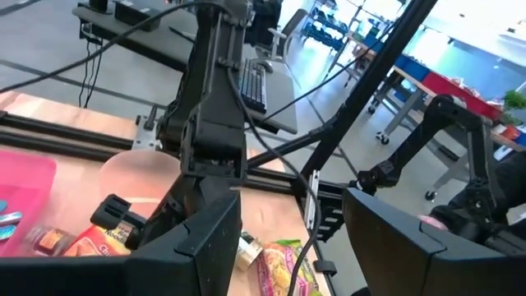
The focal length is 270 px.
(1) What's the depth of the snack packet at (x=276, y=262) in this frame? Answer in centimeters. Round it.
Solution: 51
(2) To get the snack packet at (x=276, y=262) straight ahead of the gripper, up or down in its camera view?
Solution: down
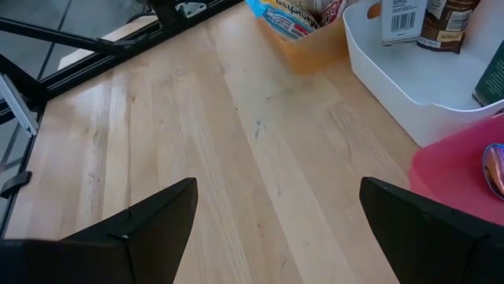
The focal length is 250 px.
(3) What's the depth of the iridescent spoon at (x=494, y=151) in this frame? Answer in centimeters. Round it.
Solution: 22
